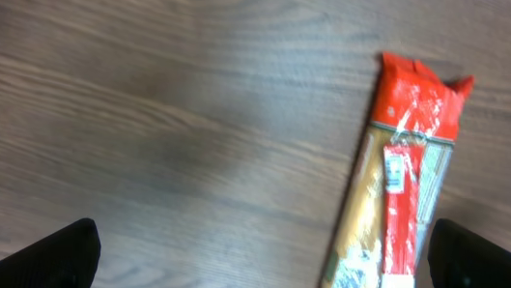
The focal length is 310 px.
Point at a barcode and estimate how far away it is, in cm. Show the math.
Pixel: (394, 159)
Opposite edges: (395, 155), (395, 192)
Size in pixels = 192 - 155 = 37 px
Physical size ≈ 3.4 cm
Distance from the camera = focal length * physical size / size in pixels = 310 * 3.4 / 37 = 28.5 cm
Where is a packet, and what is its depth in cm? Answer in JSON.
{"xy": [419, 103], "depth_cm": 27.6}
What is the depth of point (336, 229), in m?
0.325
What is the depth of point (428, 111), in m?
0.276
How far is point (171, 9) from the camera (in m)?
0.273
